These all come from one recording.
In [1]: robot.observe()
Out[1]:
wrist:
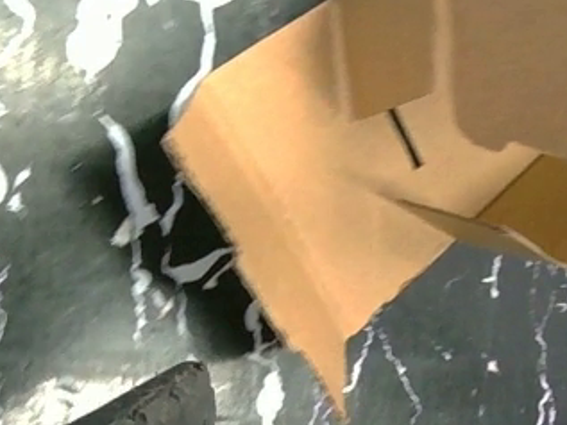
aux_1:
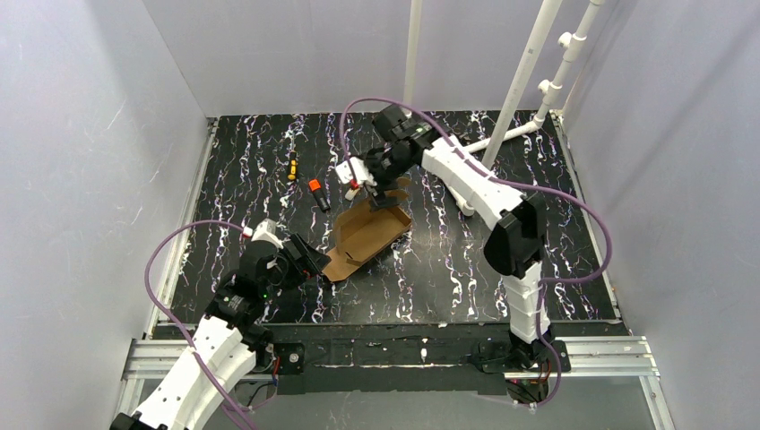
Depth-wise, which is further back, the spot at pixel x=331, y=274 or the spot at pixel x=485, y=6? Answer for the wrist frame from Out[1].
spot at pixel x=331, y=274
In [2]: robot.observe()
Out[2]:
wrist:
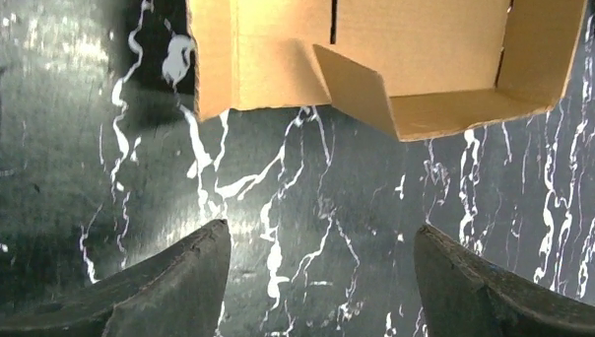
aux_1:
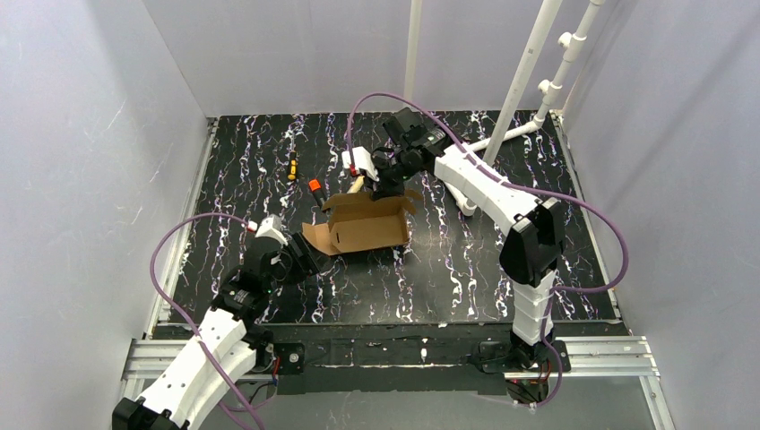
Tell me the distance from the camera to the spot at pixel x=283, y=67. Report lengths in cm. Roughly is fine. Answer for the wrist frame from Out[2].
21
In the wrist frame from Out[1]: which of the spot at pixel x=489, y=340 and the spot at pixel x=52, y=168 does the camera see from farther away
spot at pixel x=489, y=340
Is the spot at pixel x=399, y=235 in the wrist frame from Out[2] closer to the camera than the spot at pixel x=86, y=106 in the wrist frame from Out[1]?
Nope
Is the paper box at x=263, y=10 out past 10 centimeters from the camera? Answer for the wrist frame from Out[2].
Yep
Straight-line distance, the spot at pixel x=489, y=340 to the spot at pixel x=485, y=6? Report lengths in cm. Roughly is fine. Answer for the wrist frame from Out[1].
14
